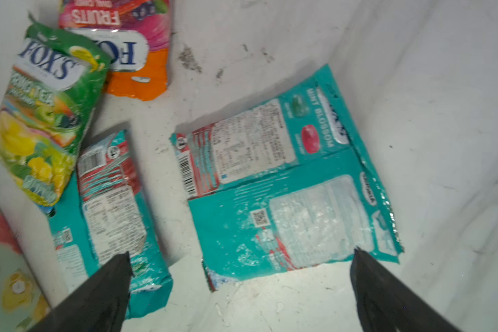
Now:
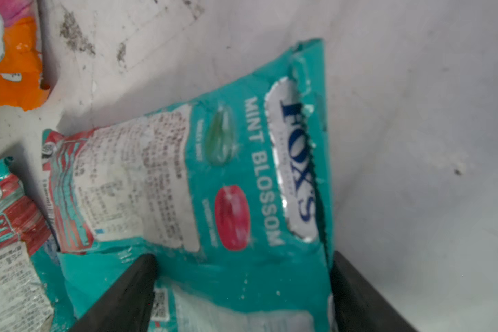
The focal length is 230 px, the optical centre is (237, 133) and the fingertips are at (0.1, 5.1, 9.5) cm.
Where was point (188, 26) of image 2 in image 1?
[264, 65]
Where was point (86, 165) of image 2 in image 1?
[221, 137]
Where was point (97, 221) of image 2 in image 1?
[224, 169]
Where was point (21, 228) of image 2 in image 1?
[128, 176]
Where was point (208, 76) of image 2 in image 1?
[272, 92]
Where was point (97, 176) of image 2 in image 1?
[229, 141]
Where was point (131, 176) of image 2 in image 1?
[250, 136]
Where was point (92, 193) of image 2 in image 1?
[225, 151]
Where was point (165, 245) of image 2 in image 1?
[271, 168]
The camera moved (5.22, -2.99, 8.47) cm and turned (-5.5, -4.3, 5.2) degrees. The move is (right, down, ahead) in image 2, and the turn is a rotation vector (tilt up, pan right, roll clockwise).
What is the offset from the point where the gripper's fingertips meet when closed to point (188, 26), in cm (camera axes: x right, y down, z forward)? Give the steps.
In image 1: (264, 65)
Lens distortion: small
Corrected for the turn = (264, 65) rotated by (5.5, 4.3, -5.2) degrees = (275, 36)
Shift in x = 275 − 188 = 87 px
Pixels from centre = 275 − 237 = 38 px
Depth = (focal length × move right − pixels from centre × move ahead) / shift = (230 × 5.22 − 38 × 8.47) / 87 = (1200.6 − 321.86) / 87 = 878.74 / 87 = 10.1 cm
Right of the camera ≈ -2.1 cm
Down from the camera ≈ -4.4 cm
Offset = (right, down, depth) − fingertips = (-2.1, -4.4, 10.1) − (0.1, 5.1, 9.5) = (-2.2, -9.5, 0.6) cm
Would closing now pinch that exact spot? no
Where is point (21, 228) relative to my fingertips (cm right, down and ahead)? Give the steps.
In image 1: (128, 176)
Lens distortion: small
Corrected for the turn = (128, 176) rotated by (5.5, 4.3, -5.2) degrees = (153, 161)
Shift in x = 153 − 21 = 132 px
Pixels from centre = 153 − 237 = -84 px
Depth = (focal length × move right − pixels from centre × move ahead) / shift = (230 × 5.22 − (-84) × 8.47) / 132 = (1200.6 − (-711.48)) / 132 = 1912.08 / 132 = 14.5 cm
Right of the camera ≈ -13.7 cm
Down from the camera ≈ 5.6 cm
Offset = (right, down, depth) − fingertips = (-13.7, 5.6, 14.5) − (0.1, 5.1, 9.5) = (-13.8, 0.5, 5.0) cm
Would closing now pinch that exact spot? no
